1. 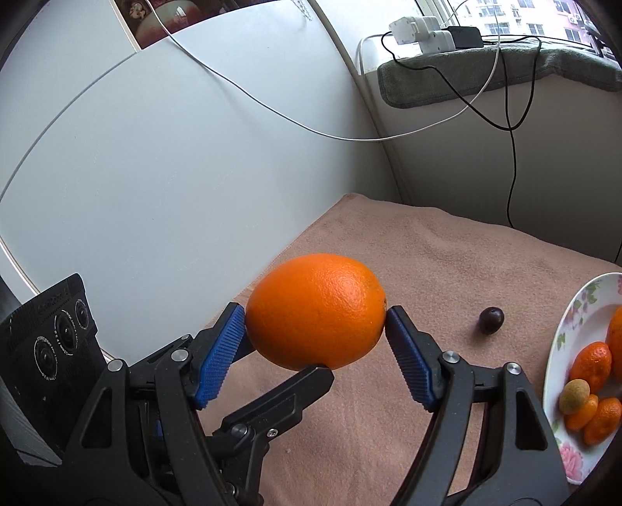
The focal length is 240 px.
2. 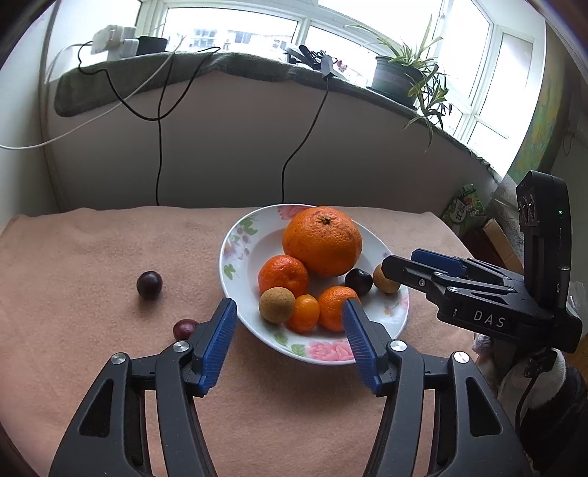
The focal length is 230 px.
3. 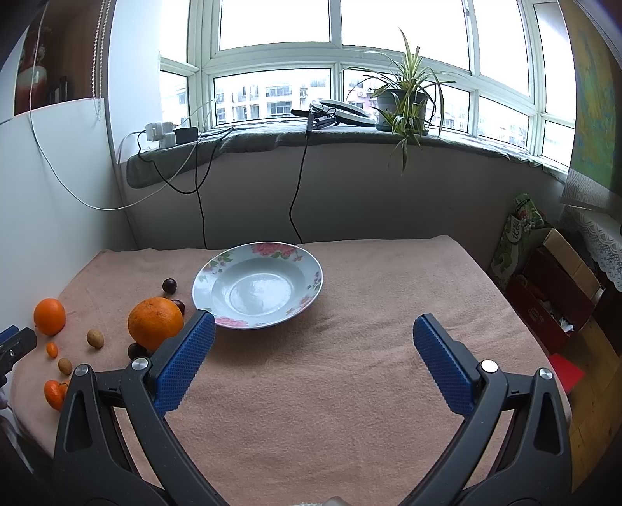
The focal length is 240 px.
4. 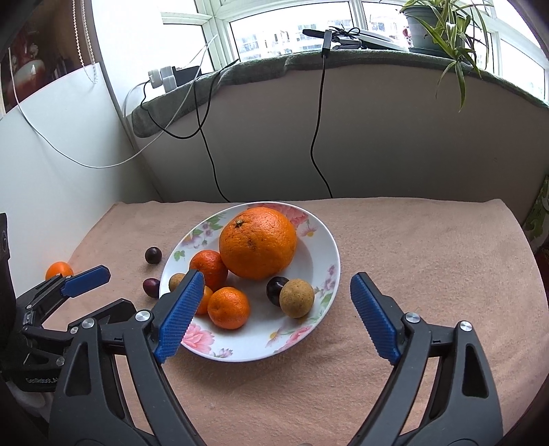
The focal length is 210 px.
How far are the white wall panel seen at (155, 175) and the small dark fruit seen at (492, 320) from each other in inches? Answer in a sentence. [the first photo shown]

The white wall panel seen at (155, 175) and the small dark fruit seen at (492, 320) are 14.8 in apart.

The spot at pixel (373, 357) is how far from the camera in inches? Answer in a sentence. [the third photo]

Judging by eye, the spot at pixel (373, 357) is 9.3 in from the camera.

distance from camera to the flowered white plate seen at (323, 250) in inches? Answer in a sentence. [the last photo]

Seen from the camera, the flowered white plate seen at (323, 250) lies at a depth of 7.4 in.

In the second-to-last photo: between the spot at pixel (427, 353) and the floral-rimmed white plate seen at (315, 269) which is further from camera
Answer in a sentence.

Between the floral-rimmed white plate seen at (315, 269) and the spot at pixel (427, 353), the one that lies farther from the camera is the floral-rimmed white plate seen at (315, 269).

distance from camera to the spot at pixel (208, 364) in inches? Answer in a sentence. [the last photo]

The spot at pixel (208, 364) sits 5.8 in from the camera.

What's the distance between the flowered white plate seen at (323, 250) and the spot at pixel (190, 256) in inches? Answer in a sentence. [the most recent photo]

Measured in 3D, the distance from the flowered white plate seen at (323, 250) to the spot at pixel (190, 256) is 5.7 in.

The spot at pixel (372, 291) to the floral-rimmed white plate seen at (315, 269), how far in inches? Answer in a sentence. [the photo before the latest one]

The 3D distance between the spot at pixel (372, 291) and the floral-rimmed white plate seen at (315, 269) comes to 3.4 in.

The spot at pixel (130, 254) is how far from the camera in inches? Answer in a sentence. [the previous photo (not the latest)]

The spot at pixel (130, 254) has a depth from the camera of 16.5 in.

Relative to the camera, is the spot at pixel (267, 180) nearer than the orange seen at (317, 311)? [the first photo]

no

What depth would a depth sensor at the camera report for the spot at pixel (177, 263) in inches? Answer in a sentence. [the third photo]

In camera coordinates, the spot at pixel (177, 263) has a depth of 15.5 in.

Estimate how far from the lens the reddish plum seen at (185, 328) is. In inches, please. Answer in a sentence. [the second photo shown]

The reddish plum seen at (185, 328) sits 5.4 in from the camera.

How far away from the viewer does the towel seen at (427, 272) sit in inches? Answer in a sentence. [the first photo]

The towel seen at (427, 272) lies at roughly 9.2 in from the camera.

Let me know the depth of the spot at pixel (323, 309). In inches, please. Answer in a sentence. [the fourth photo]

The camera sees the spot at pixel (323, 309) at a depth of 5.6 in.

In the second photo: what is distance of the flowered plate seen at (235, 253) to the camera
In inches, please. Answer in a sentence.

Looking through the camera, the flowered plate seen at (235, 253) is about 7.4 in away.

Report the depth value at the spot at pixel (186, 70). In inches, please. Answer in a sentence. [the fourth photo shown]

Looking through the camera, the spot at pixel (186, 70) is about 14.8 in away.

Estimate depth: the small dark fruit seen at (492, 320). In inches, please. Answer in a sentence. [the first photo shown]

The small dark fruit seen at (492, 320) appears at a camera distance of 5.7 in.

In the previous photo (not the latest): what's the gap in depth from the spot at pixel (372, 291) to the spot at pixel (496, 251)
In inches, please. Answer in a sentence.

The range offset of the spot at pixel (496, 251) beyond the spot at pixel (372, 291) is 13.3 in.

